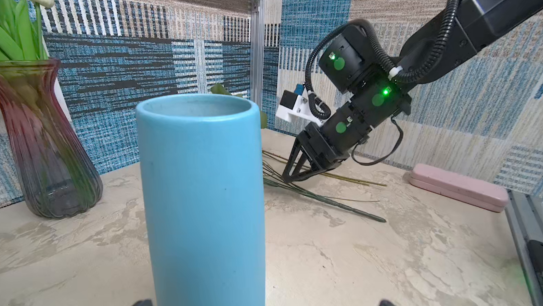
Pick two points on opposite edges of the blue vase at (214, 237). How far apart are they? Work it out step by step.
Actual size ≈ 7.6 cm
Opposite edges: (149, 243), (264, 234)
Apparent size = √((264 − 149)² + (243 − 234)²) = 115 px
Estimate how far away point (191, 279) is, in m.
0.15
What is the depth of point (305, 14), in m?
0.67
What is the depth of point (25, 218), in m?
0.37
